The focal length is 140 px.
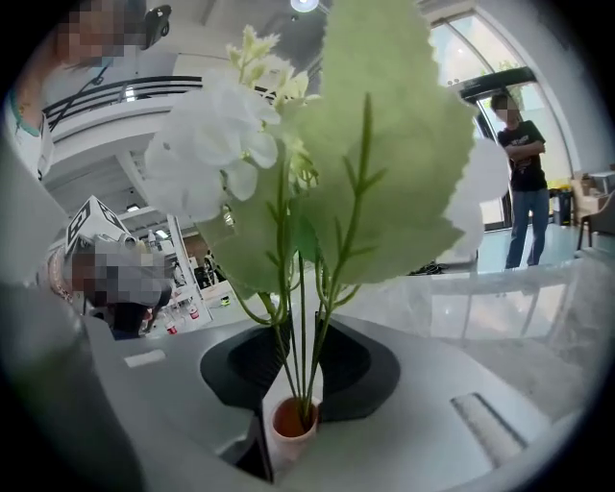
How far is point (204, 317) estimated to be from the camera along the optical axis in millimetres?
1163

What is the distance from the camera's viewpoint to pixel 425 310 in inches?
8.98

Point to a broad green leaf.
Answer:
(380, 144)

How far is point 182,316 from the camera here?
3.340 feet

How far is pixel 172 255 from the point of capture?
1.013 meters

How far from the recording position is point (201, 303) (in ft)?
3.713

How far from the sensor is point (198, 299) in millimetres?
1107

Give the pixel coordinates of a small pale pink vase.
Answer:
(291,429)
